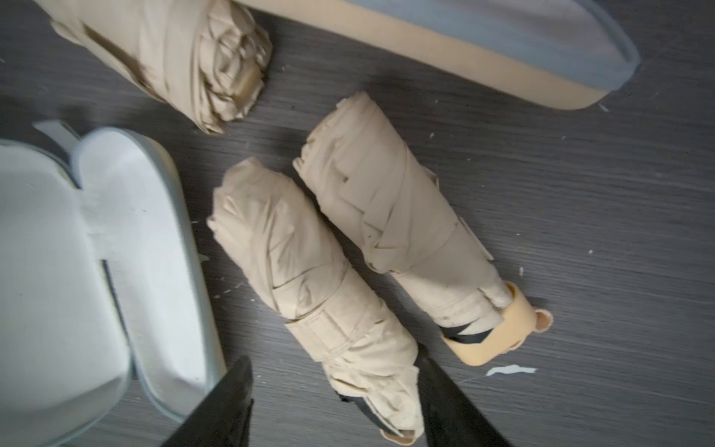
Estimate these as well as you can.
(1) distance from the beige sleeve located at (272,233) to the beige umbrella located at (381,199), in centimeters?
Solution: 5.5cm
